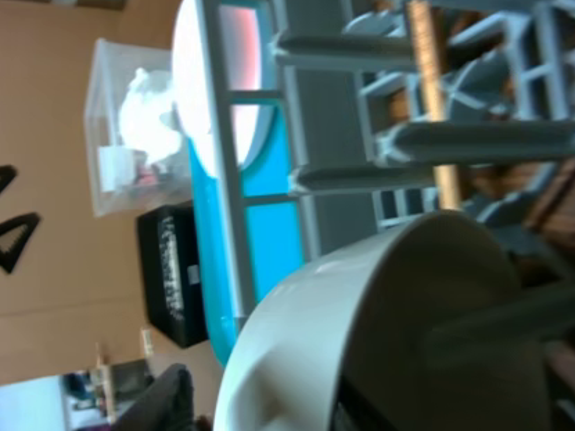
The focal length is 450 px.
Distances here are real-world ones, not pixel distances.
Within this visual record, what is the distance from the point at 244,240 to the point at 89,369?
928mm

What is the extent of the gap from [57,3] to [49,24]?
0.174ft

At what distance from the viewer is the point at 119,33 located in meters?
0.994

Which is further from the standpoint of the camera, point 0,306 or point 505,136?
point 0,306

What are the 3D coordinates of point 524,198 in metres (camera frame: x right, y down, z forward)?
(0.090, -0.006, 0.178)

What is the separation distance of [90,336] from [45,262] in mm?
194

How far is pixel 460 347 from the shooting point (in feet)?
0.440

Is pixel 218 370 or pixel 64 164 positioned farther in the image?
pixel 64 164

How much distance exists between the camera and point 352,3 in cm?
24.4

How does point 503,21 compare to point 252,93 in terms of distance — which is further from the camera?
point 252,93

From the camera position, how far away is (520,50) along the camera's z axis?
0.168 meters

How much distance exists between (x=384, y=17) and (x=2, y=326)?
984 mm

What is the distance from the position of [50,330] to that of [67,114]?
0.478m

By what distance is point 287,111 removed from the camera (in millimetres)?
230

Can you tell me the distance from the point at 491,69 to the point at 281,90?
9.6cm

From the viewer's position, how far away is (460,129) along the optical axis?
0.132m

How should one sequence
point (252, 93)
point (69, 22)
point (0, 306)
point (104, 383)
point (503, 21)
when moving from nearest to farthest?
point (503, 21) < point (252, 93) < point (0, 306) < point (69, 22) < point (104, 383)

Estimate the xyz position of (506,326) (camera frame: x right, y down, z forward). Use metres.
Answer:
(0.064, 0.033, 0.136)

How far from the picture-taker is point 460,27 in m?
0.194

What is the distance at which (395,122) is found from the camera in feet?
0.812

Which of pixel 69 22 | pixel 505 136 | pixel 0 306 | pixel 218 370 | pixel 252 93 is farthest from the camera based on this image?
pixel 69 22

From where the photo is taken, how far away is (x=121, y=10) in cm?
101.9

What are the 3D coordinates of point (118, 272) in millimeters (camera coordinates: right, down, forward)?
(-393, 132, 1010)
